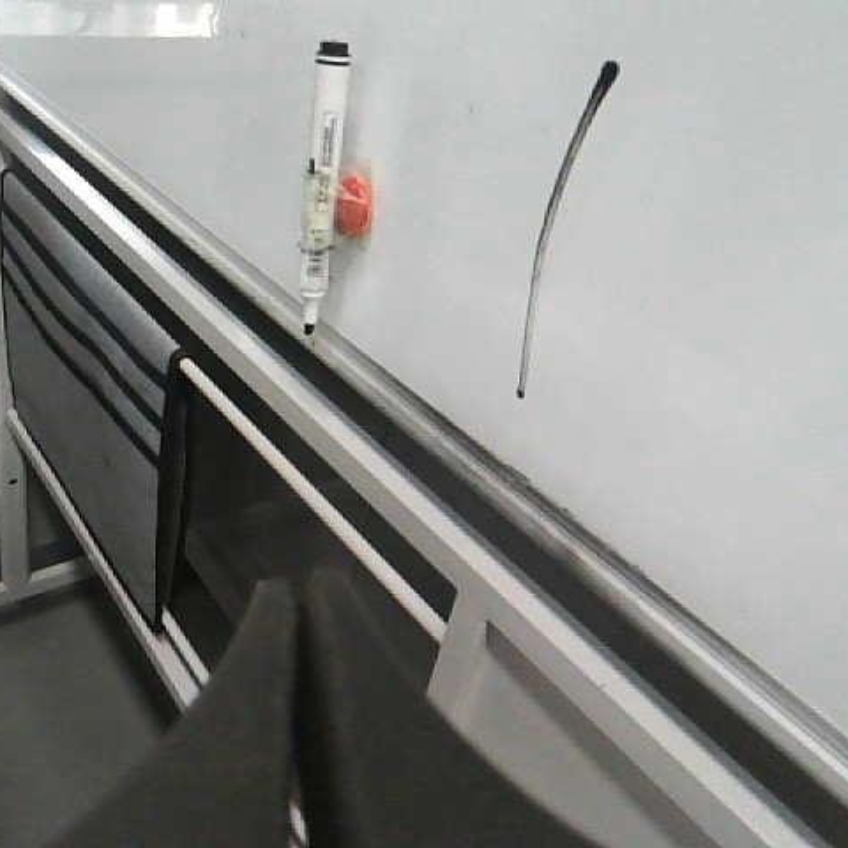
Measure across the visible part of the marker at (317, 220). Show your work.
Actual size ≈ 13.7 cm
Opposite edges: (307, 334), (335, 41)
Apparent size = √((335 − 307)² + (334 − 41)²) = 294 px
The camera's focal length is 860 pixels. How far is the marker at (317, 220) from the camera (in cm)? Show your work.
Depth = focal length × actual size ÷ apparent size = 860 × 13.7 ÷ 294 = 40.1 cm
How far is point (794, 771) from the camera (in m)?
0.289
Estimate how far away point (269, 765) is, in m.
0.071
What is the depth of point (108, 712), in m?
1.295
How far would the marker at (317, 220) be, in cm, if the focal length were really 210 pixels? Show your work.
Depth = focal length × actual size ÷ apparent size = 210 × 13.7 ÷ 294 = 9.8 cm
